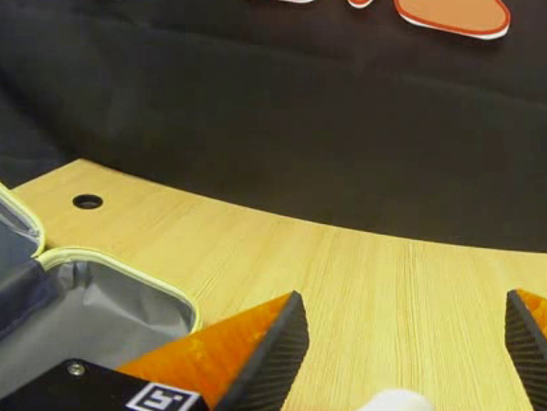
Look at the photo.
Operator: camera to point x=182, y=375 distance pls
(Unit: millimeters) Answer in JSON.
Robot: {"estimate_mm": 111}
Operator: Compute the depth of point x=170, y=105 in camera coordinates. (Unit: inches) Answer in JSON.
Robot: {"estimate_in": 26.0}
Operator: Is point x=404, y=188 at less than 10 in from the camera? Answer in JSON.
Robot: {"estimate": false}
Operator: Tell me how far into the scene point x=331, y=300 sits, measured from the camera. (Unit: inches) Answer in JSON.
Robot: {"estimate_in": 21.8}
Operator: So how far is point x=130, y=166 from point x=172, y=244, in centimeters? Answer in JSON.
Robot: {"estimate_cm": 22.5}
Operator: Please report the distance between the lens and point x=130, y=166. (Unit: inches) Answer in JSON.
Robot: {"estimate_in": 30.4}
